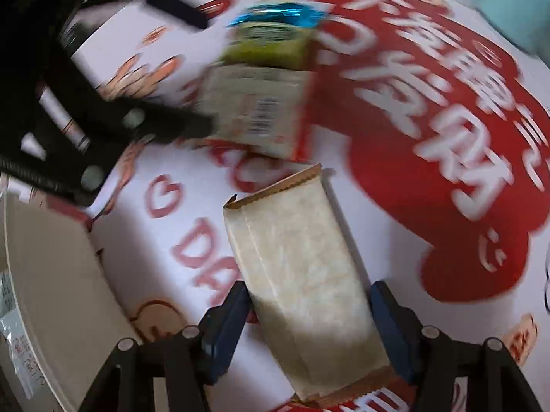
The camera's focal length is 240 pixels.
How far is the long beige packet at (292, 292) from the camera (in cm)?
12.0
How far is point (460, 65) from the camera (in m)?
0.15
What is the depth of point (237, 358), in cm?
11.8
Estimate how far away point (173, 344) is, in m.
0.06
